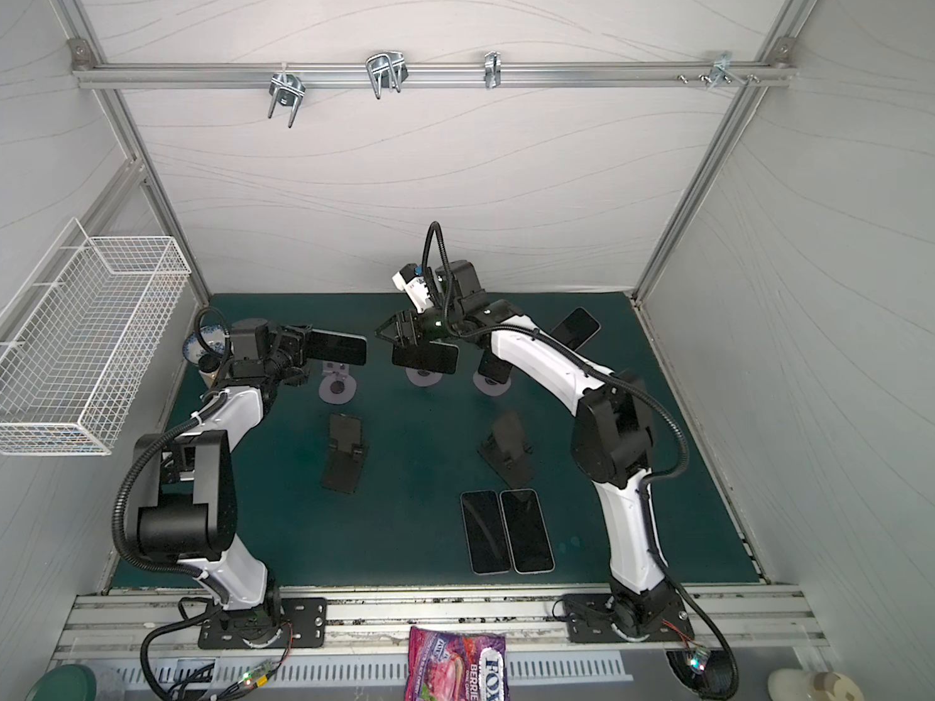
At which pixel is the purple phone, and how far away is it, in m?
(477, 512), 1.208 m
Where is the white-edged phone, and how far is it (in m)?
(531, 550), 0.825 m
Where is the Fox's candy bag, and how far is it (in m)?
(463, 676), 0.690 m
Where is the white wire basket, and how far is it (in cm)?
(62, 366), 69.9 cm
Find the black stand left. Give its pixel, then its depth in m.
(342, 462), 0.924 m
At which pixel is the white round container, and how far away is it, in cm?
(806, 695), 63.6 cm
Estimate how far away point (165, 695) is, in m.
0.681
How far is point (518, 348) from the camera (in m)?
0.662
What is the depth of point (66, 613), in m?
0.757
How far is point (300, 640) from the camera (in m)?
0.733
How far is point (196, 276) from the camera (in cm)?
118.7
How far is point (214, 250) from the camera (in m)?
1.154
